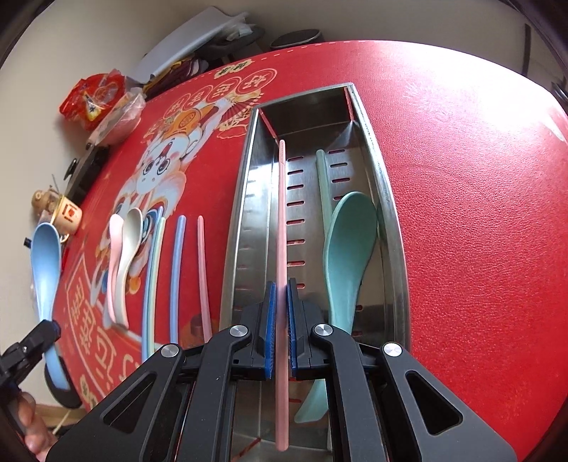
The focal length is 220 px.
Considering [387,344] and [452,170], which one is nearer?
[387,344]

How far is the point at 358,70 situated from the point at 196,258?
0.301 meters

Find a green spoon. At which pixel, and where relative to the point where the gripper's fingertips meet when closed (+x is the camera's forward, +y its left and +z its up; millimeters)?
(346, 245), offset (-7, -37, 31)

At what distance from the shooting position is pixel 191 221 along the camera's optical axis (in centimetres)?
20.9

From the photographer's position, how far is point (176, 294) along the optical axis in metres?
0.177

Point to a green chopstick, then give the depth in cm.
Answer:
(321, 171), 17.0 cm

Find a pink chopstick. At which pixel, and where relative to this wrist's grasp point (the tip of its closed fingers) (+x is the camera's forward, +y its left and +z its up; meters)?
(282, 220), offset (0.020, -0.001, 0.047)

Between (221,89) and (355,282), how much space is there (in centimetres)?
38.8

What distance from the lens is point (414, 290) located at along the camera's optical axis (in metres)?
0.115

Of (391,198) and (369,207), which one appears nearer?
(391,198)

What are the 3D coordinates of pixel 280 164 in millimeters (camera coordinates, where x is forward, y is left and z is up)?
(172, 0, 58)

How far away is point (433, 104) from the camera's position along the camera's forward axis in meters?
0.156

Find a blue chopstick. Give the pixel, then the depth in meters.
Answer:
(176, 270), 0.186 meters

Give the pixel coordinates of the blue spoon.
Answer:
(44,270)

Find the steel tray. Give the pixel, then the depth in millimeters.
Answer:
(387, 213), 100 millimeters

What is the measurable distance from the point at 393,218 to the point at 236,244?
8.7cm

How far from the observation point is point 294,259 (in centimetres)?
15.1

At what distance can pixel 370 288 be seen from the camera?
125 millimetres

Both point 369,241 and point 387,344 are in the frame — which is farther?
point 369,241

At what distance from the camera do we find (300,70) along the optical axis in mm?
259

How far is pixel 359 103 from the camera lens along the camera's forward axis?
13.5 cm

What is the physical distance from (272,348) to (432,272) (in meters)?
0.108

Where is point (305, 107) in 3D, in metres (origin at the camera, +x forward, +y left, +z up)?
(0.175, -0.023, 0.117)
